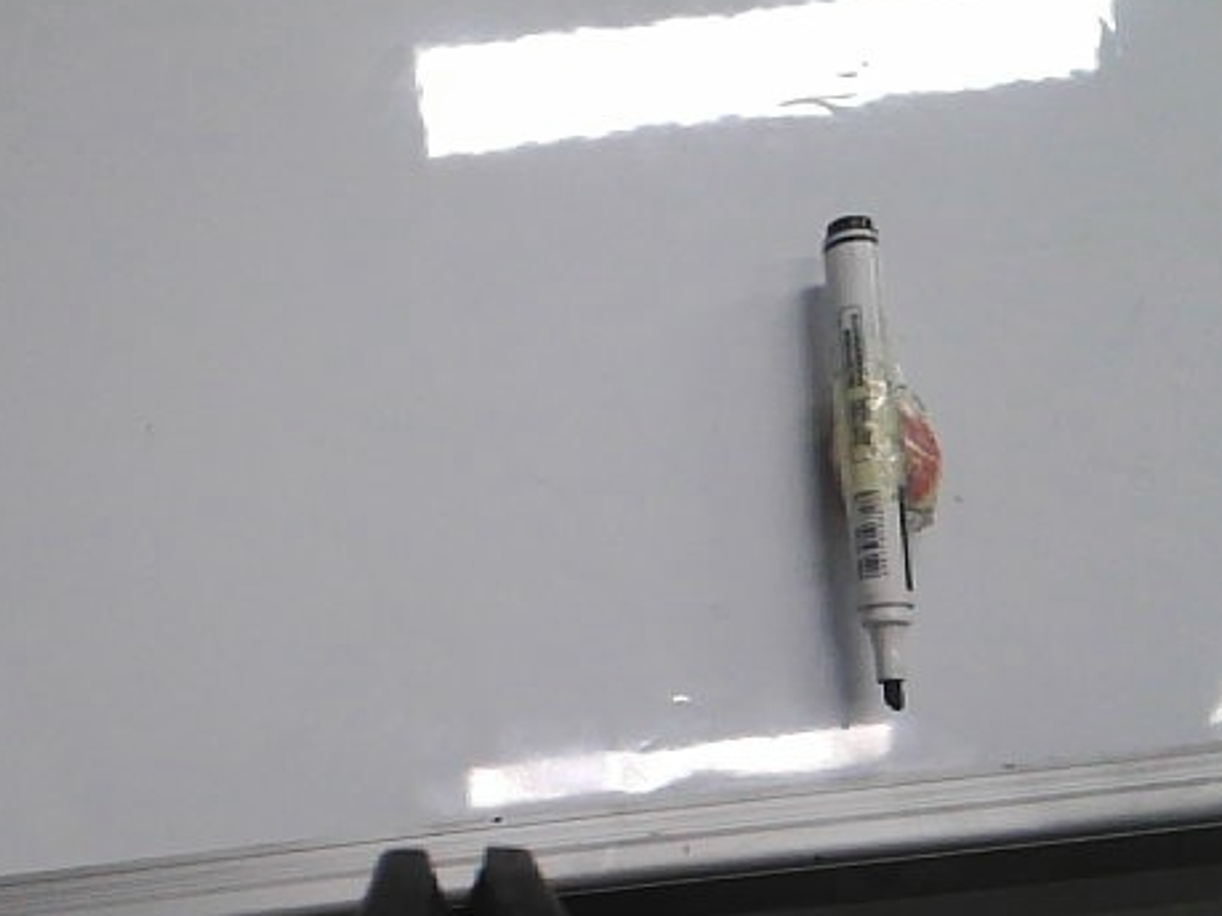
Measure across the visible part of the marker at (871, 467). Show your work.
Physical size ≈ 13.4 cm
Opposite edges: (858, 216), (884, 702)
Size in pixels = sqrt((884 - 858)^2 + (702 - 216)^2) = 487 px
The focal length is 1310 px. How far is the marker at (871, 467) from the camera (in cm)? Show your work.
Depth = focal length * physical size / size in pixels = 1310 * 13.4 / 487 = 36.0 cm
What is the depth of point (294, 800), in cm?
34.3
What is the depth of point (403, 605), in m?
0.355
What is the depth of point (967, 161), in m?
0.391
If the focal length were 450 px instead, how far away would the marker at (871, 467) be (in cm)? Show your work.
Depth = focal length * physical size / size in pixels = 450 * 13.4 / 487 = 12.4 cm
